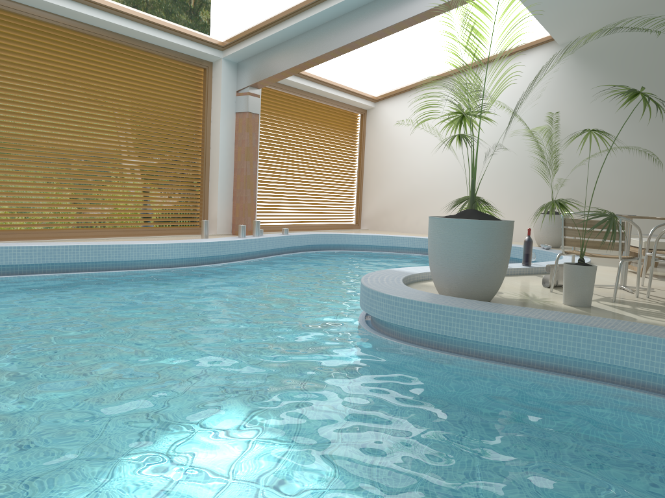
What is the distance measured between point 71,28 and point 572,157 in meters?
9.47

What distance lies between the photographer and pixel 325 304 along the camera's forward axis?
547cm

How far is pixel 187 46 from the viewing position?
30.3ft

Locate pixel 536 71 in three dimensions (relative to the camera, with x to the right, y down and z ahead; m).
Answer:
(4.31, -3.76, 12.18)

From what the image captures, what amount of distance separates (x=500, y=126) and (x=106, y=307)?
33.2 ft

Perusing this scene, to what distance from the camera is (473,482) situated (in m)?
2.10

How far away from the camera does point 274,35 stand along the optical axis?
9336mm

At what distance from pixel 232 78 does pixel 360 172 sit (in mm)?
5130

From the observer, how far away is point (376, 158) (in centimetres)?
1437

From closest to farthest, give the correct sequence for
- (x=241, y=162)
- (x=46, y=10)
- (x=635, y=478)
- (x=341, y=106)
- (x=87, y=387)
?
(x=635, y=478) → (x=87, y=387) → (x=46, y=10) → (x=241, y=162) → (x=341, y=106)

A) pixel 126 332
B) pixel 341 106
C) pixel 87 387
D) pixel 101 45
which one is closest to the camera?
pixel 87 387

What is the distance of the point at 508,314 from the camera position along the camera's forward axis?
3.62m

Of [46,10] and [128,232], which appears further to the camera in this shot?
[128,232]

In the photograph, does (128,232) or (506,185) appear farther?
(506,185)

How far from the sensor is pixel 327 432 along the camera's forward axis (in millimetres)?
2488

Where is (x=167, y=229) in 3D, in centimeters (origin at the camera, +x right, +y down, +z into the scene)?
(-273, -33, 951)

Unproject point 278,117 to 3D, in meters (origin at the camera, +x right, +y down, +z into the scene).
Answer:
(-1.13, -2.78, 12.10)

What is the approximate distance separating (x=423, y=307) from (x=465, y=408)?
1.15m

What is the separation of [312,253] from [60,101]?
15.5ft

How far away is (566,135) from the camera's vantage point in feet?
39.0

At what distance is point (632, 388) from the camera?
3.28 metres

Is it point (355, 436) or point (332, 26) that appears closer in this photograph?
point (355, 436)

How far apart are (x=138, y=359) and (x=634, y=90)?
3820mm
